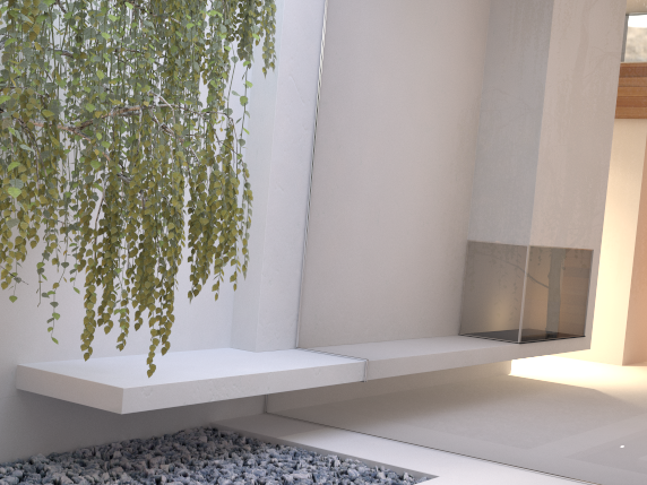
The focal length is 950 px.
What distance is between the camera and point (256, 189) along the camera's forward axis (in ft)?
16.9

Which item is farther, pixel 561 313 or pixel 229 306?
pixel 229 306

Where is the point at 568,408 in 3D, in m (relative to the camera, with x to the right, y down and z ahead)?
(1.11, 0.76, 4.19)

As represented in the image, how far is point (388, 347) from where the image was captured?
4900 millimetres

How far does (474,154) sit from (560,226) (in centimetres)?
60

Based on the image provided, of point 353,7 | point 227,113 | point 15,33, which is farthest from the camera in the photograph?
point 353,7

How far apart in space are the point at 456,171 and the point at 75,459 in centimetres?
213

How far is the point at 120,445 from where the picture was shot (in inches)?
184

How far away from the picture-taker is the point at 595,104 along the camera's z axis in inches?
164

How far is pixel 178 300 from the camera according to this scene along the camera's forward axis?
4.96m

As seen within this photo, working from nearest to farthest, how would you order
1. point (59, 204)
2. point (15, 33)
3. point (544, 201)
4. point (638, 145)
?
point (15, 33), point (59, 204), point (638, 145), point (544, 201)

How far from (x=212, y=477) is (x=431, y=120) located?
1971 mm

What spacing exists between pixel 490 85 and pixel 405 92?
0.51 metres

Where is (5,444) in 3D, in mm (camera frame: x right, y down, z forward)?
(-1294, 861, 4356)

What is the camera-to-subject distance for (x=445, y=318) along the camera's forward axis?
4.67 meters

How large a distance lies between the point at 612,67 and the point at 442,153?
0.97 metres

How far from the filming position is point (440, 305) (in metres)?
4.70

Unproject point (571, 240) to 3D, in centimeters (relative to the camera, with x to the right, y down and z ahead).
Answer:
(111, -2, 422)

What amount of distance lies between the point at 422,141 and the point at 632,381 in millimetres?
1635

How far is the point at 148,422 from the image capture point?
4890mm

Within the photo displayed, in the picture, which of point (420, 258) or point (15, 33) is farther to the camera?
point (420, 258)

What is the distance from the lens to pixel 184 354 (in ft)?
16.1

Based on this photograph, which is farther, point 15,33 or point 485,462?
point 485,462
